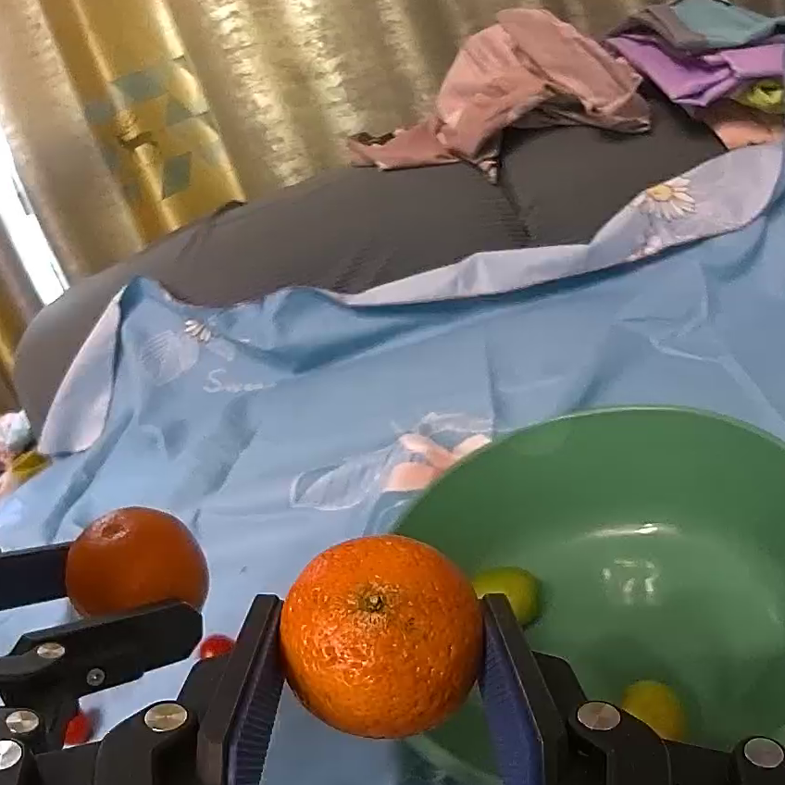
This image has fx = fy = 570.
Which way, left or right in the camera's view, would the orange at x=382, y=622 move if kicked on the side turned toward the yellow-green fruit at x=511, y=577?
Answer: left
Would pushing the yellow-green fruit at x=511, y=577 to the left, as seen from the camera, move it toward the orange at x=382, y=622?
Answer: yes
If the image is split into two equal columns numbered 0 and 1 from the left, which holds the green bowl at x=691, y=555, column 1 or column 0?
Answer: column 1
